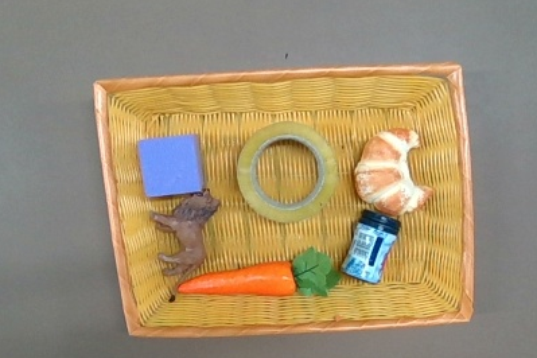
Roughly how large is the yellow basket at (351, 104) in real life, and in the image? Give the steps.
Actual span ≈ 39.3 cm
Edge pixels: (109, 210), (471, 192)
Span in pixels = √((471 − 109)² + (210 − 192)²) = 362 px
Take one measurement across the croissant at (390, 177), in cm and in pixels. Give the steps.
Actual span ≈ 9.4 cm
Edge pixels: (380, 133), (400, 214)
Span in pixels = √((400 − 380)² + (214 − 133)²) = 83 px
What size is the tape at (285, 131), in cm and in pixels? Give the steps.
Actual span ≈ 11.4 cm
Edge pixels: (251, 137), (322, 207)
Span in pixels = √((322 − 251)² + (207 − 137)²) = 100 px
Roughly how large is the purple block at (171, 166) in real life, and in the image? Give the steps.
Actual span ≈ 6.2 cm
Edge pixels: (167, 136), (175, 195)
Span in pixels = √((175 − 167)² + (195 − 136)²) = 60 px
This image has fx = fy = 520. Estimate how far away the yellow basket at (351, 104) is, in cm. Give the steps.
Depth = focal length × actual span ÷ span in pixels = 520 × 39.3 ÷ 362 = 56.5 cm
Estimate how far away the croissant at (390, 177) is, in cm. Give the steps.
Depth = focal length × actual span ÷ span in pixels = 520 × 9.4 ÷ 83 = 58.9 cm
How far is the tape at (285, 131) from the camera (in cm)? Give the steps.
Depth = focal length × actual span ÷ span in pixels = 520 × 11.4 ÷ 100 = 59.3 cm
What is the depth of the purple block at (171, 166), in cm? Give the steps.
Depth = focal length × actual span ÷ span in pixels = 520 × 6.2 ÷ 60 = 53.7 cm
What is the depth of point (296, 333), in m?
0.590
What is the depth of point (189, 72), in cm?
60.9
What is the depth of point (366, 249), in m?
0.595
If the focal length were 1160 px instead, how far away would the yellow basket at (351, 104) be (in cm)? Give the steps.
Depth = focal length × actual span ÷ span in pixels = 1160 × 39.3 ÷ 362 = 125.9 cm
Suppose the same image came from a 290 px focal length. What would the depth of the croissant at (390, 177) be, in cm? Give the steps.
Depth = focal length × actual span ÷ span in pixels = 290 × 9.4 ÷ 83 = 32.8 cm
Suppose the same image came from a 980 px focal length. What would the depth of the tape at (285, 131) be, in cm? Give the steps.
Depth = focal length × actual span ÷ span in pixels = 980 × 11.4 ÷ 100 = 111.7 cm
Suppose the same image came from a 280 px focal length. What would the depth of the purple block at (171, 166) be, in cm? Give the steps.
Depth = focal length × actual span ÷ span in pixels = 280 × 6.2 ÷ 60 = 28.9 cm
